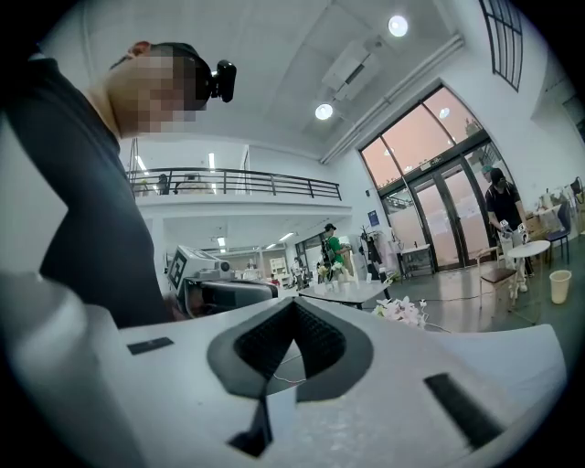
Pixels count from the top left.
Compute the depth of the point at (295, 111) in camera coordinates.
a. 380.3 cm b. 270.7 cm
a.
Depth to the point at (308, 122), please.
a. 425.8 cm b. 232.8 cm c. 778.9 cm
a.
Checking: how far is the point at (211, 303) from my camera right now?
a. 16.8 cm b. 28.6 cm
a.
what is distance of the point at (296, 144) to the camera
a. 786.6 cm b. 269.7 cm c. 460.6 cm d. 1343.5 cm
c.
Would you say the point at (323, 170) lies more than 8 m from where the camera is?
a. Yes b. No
b.
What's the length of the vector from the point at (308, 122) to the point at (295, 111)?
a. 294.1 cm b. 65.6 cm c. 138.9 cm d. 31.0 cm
b.
